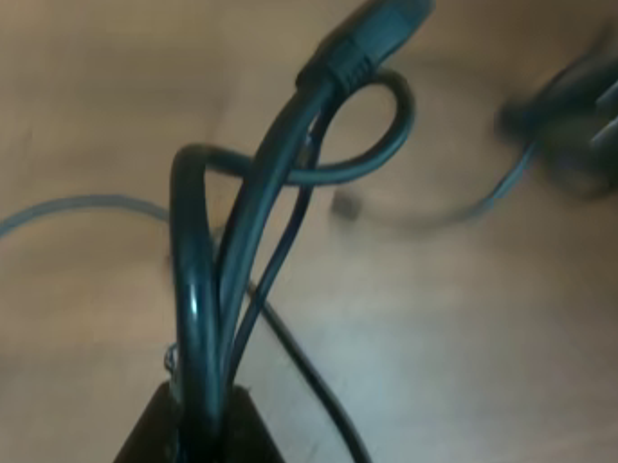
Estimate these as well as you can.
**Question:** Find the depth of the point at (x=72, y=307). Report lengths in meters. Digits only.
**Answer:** 0.326

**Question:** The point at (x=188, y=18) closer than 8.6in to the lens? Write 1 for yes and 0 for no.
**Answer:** 0

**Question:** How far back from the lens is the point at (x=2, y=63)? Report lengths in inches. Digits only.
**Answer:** 12.9

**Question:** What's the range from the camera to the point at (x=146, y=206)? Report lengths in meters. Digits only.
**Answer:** 0.364

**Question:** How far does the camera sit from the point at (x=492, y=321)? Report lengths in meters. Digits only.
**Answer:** 0.512

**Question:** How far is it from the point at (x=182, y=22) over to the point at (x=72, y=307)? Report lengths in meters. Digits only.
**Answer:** 0.215

